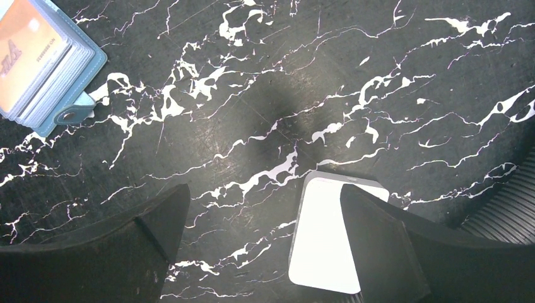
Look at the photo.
is the orange credit card at (32,44) on the gripper's right side
Write 1 for yes and 0 for no.
Answer: 0
Ignoring left-right and up-down, how far ahead of the fingers along the tool axis is the orange credit card at (32,44) (cm)?
Answer: About 13.4cm
